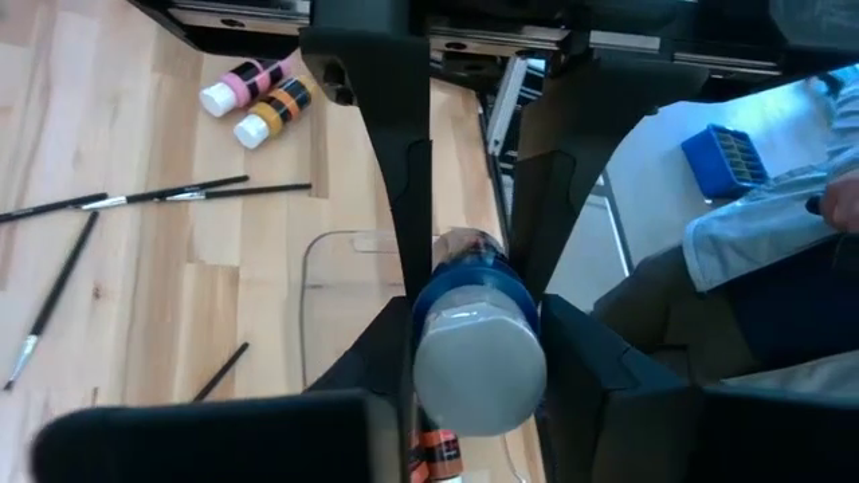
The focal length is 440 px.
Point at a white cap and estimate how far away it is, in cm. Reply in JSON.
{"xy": [219, 99], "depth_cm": 41.3}
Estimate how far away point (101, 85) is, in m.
0.389
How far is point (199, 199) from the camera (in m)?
0.396
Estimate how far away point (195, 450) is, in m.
0.037
